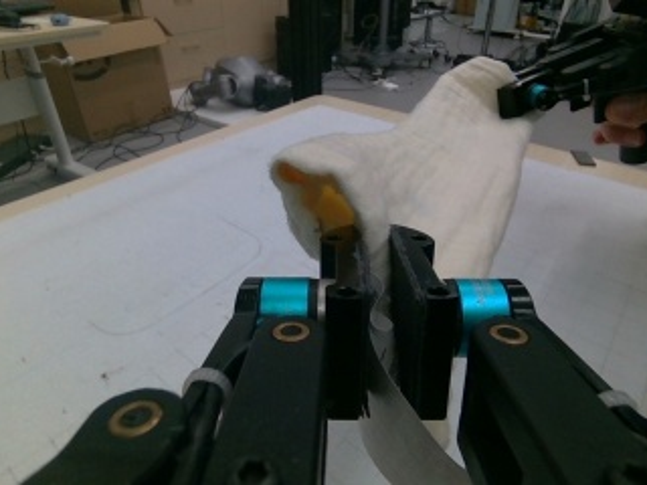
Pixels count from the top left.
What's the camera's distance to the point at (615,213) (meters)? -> ~0.423 meters.
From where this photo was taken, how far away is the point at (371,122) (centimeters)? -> ~63.4 centimeters.
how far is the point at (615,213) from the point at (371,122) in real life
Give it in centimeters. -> ~33.6 centimeters.
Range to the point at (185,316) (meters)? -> ~0.308 meters.
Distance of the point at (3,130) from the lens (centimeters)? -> ~217.4 centimeters.
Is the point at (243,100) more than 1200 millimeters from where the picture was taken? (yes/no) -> Yes.
